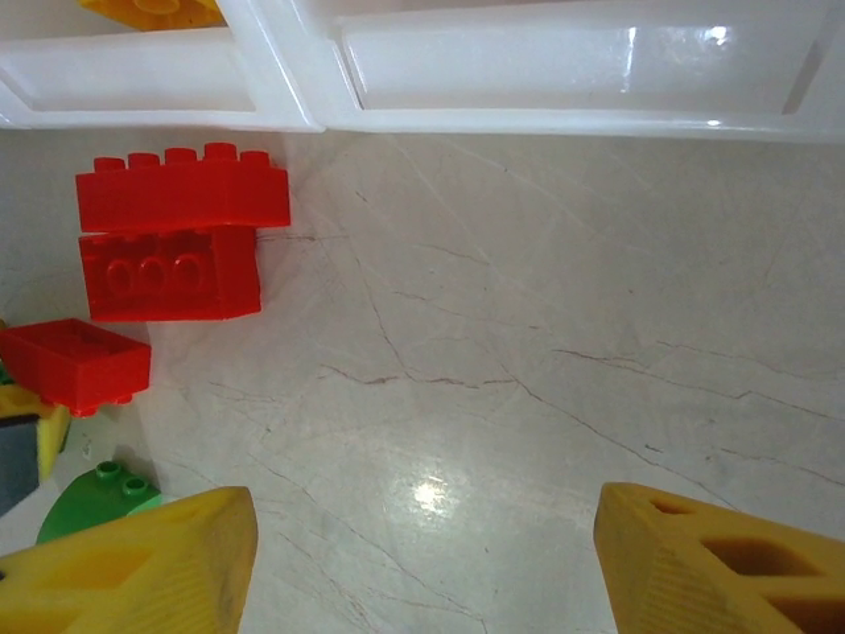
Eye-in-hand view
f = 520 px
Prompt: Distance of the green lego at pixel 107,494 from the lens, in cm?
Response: 21.1 cm from the camera.

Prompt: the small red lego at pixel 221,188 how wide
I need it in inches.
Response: Something like 1.0 in.

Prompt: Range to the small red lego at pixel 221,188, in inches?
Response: The camera is 6.0 in from the small red lego at pixel 221,188.

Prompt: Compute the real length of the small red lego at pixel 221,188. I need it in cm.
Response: My estimate is 6.9 cm.

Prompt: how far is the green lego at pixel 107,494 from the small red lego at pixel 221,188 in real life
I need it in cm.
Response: approx 14.3 cm

